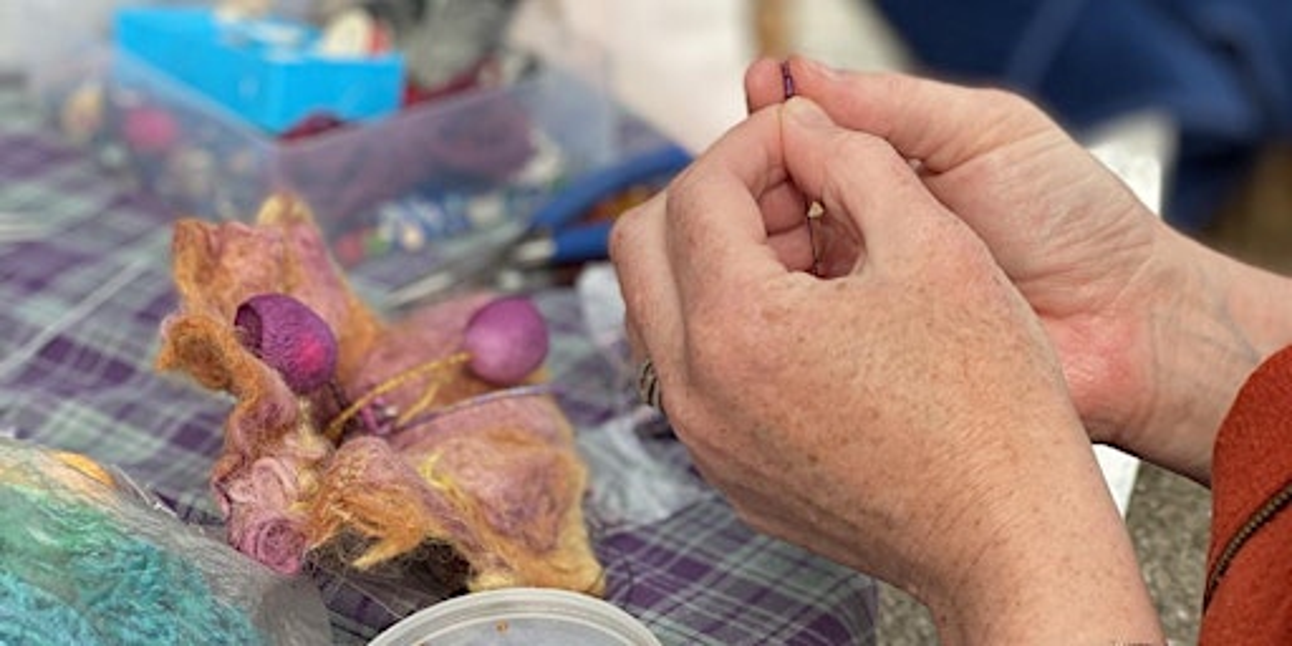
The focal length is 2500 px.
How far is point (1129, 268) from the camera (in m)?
0.683
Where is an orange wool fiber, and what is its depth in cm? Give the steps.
Pixel: (374, 422)
Edge pixels: (172, 251), (601, 589)
Size in pixels = √((601 − 172)² + (589 − 251)²) = 546 px
Physical size ≈ 13.6 cm
Distance from the camera = focal length × physical size ÷ size in pixels = 2500 × 13.6 ÷ 546 = 62.3 cm
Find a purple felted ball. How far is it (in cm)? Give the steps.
Pixel: (288, 339)
Edge pixels: (243, 301), (331, 377)
Size in pixels = √((331 − 243)² + (377 − 301)²) = 116 px
Physical size ≈ 2.9 cm
Distance from the camera = focal length × physical size ÷ size in pixels = 2500 × 2.9 ÷ 116 = 62.5 cm
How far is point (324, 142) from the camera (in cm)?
83.2
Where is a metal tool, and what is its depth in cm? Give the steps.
Pixel: (543, 230)
Edge pixels: (394, 306), (690, 155)
Size in pixels = √((690 − 394)² + (306 − 155)²) = 332 px
Physical size ≈ 10.8 cm
Distance from the camera = focal length × physical size ÷ size in pixels = 2500 × 10.8 ÷ 332 = 81.3 cm
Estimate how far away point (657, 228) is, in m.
0.622
